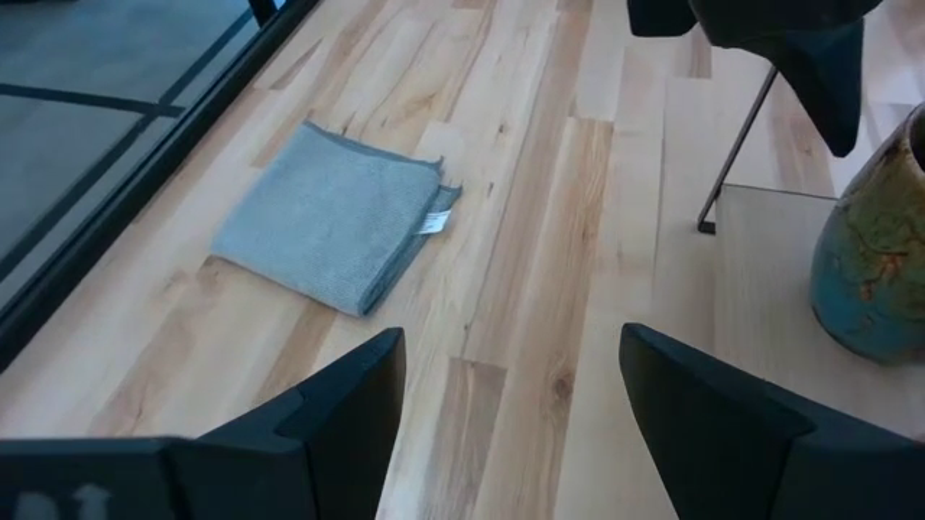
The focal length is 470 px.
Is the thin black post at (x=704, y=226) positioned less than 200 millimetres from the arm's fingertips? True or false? False
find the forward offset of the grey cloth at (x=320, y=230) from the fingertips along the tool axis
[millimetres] Roughly 267 millimetres
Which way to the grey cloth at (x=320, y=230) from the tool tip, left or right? Left
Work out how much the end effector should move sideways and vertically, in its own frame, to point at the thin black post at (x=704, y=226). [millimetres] 176 millimetres to the right and 40 millimetres down
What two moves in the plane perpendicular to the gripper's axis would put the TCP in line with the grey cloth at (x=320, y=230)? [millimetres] 129 millimetres to the left and 47 millimetres down
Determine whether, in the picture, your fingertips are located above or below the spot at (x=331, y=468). Above
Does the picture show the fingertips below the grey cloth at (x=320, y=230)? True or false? True
